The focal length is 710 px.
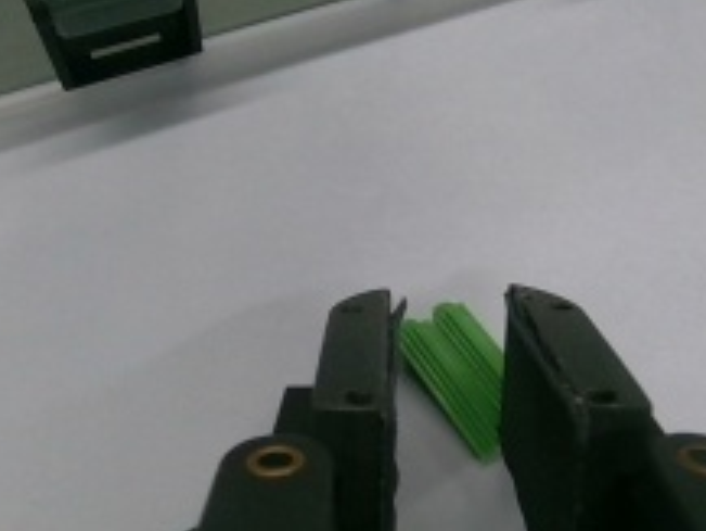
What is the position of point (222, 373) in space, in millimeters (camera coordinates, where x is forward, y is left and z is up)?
(113, 21, -17)

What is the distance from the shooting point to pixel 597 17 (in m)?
0.159

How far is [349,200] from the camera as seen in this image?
131 mm

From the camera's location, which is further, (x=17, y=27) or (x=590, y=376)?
(x=17, y=27)

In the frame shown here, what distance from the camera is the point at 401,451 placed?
0.109 m

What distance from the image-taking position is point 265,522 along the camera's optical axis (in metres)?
0.060

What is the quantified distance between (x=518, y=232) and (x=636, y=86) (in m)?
0.048

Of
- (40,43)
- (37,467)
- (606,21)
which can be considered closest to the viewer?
(37,467)

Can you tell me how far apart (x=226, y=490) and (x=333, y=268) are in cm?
6.3

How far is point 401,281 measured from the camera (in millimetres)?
123

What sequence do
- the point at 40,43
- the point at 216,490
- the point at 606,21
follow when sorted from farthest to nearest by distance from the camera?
the point at 606,21
the point at 40,43
the point at 216,490

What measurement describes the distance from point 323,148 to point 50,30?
0.050m

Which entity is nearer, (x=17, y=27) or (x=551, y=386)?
(x=551, y=386)

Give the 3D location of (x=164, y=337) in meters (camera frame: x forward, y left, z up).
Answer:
(0.116, 0.031, -0.012)

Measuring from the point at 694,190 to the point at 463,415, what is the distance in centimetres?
6.9

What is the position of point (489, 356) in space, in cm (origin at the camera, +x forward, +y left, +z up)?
(11.3, -2.2, -1.5)

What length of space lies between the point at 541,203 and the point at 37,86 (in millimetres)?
99

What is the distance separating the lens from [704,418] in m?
0.115

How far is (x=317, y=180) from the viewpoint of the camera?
0.434 ft

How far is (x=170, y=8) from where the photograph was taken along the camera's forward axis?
4.78 inches

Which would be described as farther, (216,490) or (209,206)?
(209,206)

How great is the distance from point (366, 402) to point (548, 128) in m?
0.089

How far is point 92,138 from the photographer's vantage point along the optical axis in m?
0.134
